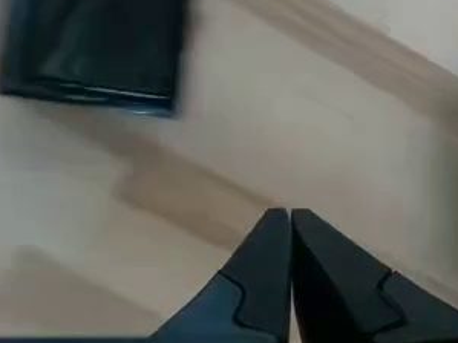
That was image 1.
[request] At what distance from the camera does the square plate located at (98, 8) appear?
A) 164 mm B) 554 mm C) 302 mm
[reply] A
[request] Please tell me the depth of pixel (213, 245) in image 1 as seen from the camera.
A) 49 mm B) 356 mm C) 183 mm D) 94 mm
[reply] C
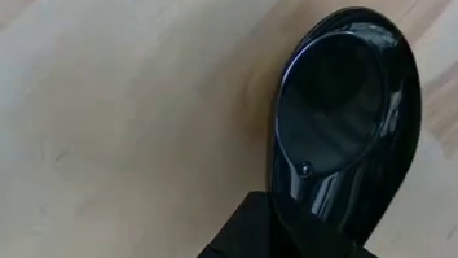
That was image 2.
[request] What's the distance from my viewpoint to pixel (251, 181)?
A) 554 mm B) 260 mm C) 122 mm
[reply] C
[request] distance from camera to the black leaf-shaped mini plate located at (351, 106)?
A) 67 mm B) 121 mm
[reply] B
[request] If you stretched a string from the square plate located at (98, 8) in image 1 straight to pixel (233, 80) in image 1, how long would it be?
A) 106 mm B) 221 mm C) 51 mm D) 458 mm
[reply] C
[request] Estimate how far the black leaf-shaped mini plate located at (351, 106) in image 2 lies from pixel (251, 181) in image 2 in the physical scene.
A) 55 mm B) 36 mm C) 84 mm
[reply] B
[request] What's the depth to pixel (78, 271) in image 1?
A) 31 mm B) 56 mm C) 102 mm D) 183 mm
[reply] D
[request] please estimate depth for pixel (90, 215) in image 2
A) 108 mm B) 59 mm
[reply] A
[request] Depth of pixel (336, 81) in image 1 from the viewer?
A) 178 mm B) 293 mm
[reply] A
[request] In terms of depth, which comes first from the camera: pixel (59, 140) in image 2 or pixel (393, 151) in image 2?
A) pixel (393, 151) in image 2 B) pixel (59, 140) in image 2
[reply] B
